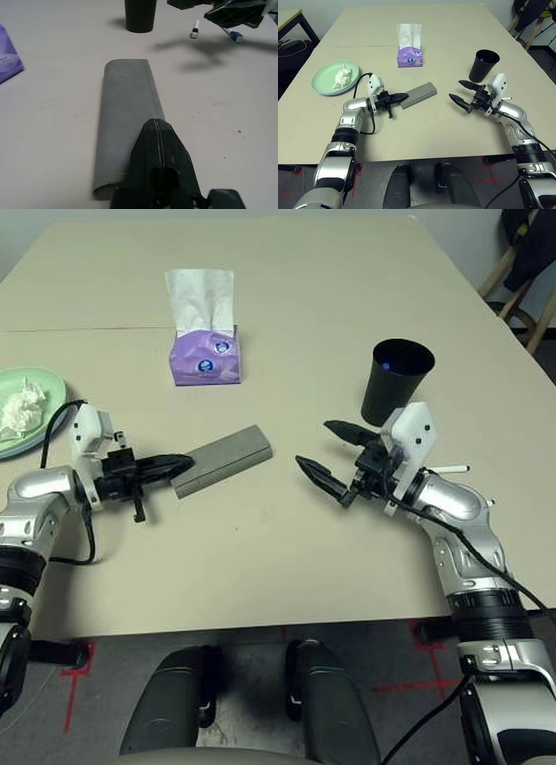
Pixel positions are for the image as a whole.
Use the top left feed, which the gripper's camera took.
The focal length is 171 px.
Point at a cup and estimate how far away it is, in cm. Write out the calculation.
Location: (140, 15)
Edge pixels: (125, 16), (154, 16)
Size in pixels = 154 − 125 = 29 px
Actual size ≈ 5.8 cm
Distance = focal length × actual size ÷ size in pixels = 171 × 5.8 ÷ 29 = 34.2 cm
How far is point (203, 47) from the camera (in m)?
0.311
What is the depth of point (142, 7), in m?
0.321
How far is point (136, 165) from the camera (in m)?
0.081
